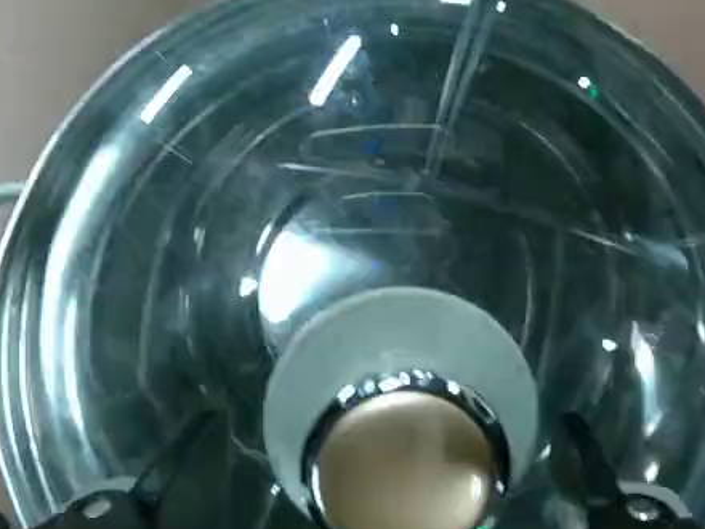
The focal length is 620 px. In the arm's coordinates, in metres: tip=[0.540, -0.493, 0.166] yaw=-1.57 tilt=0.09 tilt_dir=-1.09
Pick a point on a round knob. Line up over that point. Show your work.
Round knob: pixel (402, 478)
Spot straight below the gripper: (392, 428)
Offset right in the picture ≈ 0.001 m
Offset up in the picture ≈ 0.003 m
Picture right, in the arm's axes = (cos(yaw), sin(yaw)) = (cos(-1.57), sin(-1.57)) = (0.001, -1.000)
Picture up, in the arm's axes = (-sin(yaw), cos(yaw)) = (1.000, 0.001)
Move = offset right * picture right + offset up * picture up = 0.001 * (0.001, -1.000) + 0.003 * (1.000, 0.001) = (0.003, -0.001) m
Target = tip + move = (0.540, -0.493) + (0.003, -0.001) = (0.543, -0.494) m
Length of the move = sqrt(0.003^2 + (-0.001)^2) = 0.003 m
Lined up to begin with (within 0.02 m)? 0.003 < 0.02, so yes
